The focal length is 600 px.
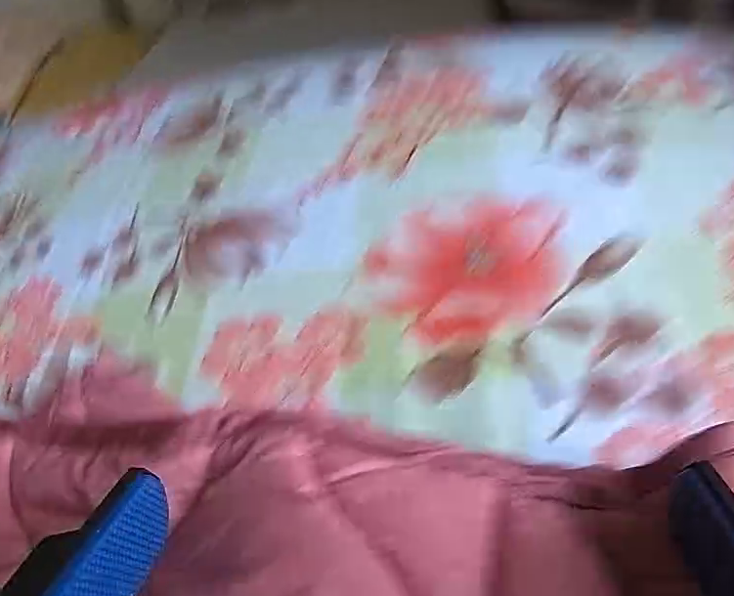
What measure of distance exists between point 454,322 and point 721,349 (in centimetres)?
8.7

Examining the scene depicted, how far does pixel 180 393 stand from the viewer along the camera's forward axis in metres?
0.199

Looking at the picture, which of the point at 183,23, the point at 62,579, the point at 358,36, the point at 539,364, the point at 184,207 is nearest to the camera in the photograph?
the point at 62,579

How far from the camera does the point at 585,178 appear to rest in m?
0.227

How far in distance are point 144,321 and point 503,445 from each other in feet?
0.472

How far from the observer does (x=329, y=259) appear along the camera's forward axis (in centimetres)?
22.5

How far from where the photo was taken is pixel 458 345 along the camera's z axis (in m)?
0.188

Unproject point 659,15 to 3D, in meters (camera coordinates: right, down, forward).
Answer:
(0.258, -0.260, 0.456)

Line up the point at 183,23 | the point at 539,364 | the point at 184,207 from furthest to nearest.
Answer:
the point at 183,23, the point at 184,207, the point at 539,364

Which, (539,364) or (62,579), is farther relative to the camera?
(539,364)

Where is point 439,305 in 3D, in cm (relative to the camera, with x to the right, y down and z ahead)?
(2.4, 0.2, 20.0)

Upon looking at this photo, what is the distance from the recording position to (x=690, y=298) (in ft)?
0.589

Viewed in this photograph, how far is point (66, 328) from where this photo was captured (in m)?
0.232

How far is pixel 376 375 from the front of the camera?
0.614 ft

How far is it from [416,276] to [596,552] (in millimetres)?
115

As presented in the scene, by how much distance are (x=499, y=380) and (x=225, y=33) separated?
757mm

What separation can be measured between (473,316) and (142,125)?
0.242 m

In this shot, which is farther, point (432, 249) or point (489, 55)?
point (489, 55)

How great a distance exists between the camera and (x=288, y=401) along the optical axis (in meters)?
0.187

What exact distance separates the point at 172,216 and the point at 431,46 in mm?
173

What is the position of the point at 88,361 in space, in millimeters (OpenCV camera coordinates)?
(-109, 24, 218)

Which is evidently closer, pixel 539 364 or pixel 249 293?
pixel 539 364

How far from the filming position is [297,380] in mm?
192
